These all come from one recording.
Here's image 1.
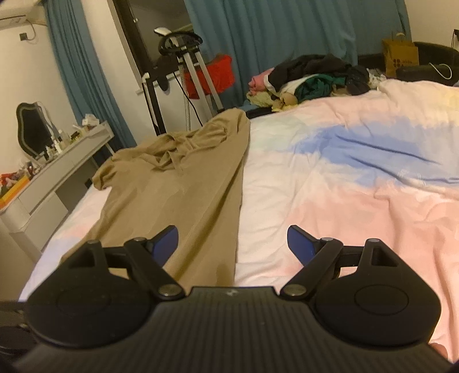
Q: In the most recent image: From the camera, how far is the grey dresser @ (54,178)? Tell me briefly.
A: Close to 97.2 centimeters.
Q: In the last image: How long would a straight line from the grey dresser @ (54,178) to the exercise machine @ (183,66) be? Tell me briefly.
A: They're about 103.7 centimeters apart.
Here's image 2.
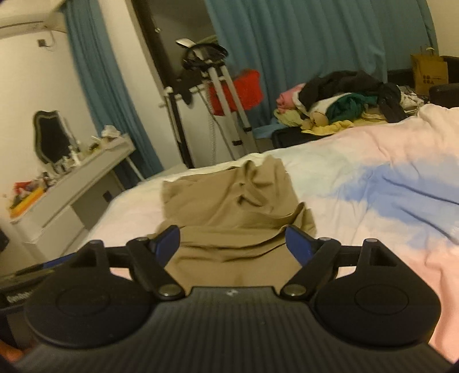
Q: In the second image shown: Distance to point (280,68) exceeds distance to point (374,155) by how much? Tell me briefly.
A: My estimate is 89.4 centimeters.
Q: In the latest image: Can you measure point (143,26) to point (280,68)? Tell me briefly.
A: It comes to 125.8 centimeters.
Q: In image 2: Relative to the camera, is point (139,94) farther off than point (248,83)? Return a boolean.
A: true
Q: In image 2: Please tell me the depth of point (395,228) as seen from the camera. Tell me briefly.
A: Point (395,228) sits about 22.6 centimeters away.
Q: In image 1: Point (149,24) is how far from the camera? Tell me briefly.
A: Point (149,24) sits about 137.7 centimeters away.
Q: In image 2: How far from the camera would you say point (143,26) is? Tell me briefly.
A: It's roughly 139.4 centimeters from the lens.
